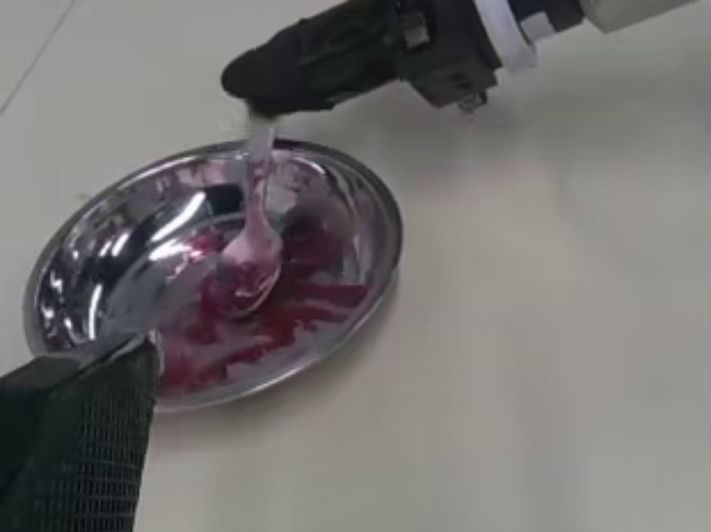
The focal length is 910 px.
Query: Please tell me the depth of the spoon at pixel (254, 254) as seen from the camera. Answer in inches. Leave out the unit.
Result: 13.9
Query: Depth reading at the point at (698, 213)? Answer in inches. Leave out the unit.
Result: 13.2
Query: Which one is deeper in the image, the point at (412, 227) or the point at (494, 42)?
Result: point at (412, 227)
Query: I'd like the distance from the camera to the point at (225, 398). Answer in inches. Leave out the unit.
Result: 11.5
Query: Camera distance of the point at (467, 405)? Answer in inches. Leave out the unit.
Result: 11.6
Query: Let me check the distance from the point at (627, 190) to the point at (467, 405). Answer in inches. Leave out the unit.
Result: 4.6
Query: For this image, determine the depth of the point at (627, 190). Answer in inches. Leave out the unit.
Result: 13.7
